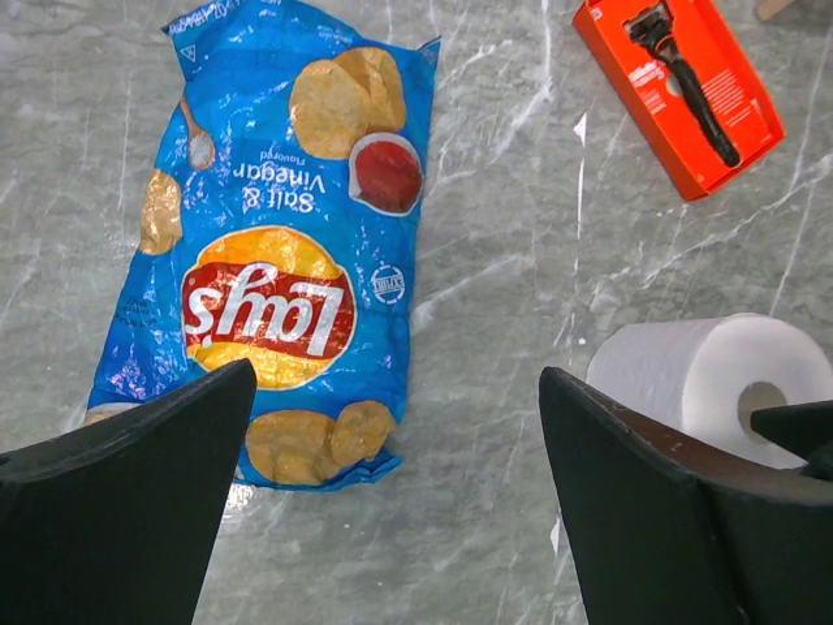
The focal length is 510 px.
In the approach direction, what's the distance between the fingertips and the orange box at x=646, y=83? about 30 centimeters
Project the fingertip-to-chips bag at x=273, y=261 vector onto the approach axis: how long is it? about 13 centimeters
What's the approach-axis offset to the roll at x=698, y=376 from the fingertips? about 7 centimeters
Test item: indicate whether the roll at x=698, y=376 is located left or right of the gripper. right
Which direction and how far sideways to align the fingertips with the orange box at x=646, y=83? 18 centimeters right
